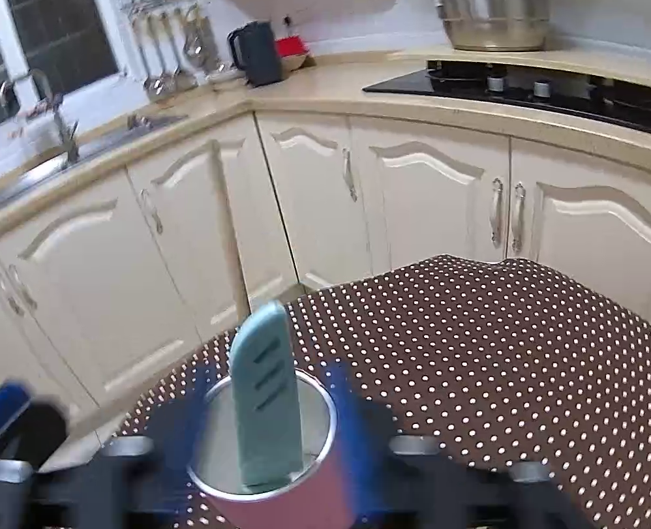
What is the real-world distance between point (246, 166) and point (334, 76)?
0.37 meters

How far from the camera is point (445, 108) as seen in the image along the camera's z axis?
0.60 metres

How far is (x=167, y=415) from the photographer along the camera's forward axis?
0.09 metres

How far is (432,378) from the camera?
294mm

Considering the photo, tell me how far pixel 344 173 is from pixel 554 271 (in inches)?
23.20

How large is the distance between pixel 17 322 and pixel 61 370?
0.20m

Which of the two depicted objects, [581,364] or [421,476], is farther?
[581,364]

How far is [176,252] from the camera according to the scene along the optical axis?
1085mm

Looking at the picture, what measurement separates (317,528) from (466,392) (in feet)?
0.52

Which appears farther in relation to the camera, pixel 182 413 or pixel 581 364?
pixel 581 364

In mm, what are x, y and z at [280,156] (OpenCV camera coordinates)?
(-116, -286, 1039)

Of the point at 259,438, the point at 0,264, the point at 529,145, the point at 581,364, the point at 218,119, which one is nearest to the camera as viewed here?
the point at 259,438

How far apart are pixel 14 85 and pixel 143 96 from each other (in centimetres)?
51.6

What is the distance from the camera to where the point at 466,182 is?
64.5 cm

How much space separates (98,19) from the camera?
3.771ft

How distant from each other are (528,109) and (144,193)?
2.937 ft

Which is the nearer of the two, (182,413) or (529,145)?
(182,413)

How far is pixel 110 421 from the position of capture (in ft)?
3.50

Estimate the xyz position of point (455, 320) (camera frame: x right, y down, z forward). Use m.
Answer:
(0.115, 0.048, 0.339)

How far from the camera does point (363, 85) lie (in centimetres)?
88.5

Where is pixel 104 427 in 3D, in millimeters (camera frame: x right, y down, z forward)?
(-673, 513, 1043)

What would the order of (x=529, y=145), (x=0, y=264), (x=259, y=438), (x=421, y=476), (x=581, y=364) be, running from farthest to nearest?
(x=0, y=264), (x=529, y=145), (x=581, y=364), (x=259, y=438), (x=421, y=476)

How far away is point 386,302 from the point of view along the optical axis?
370mm
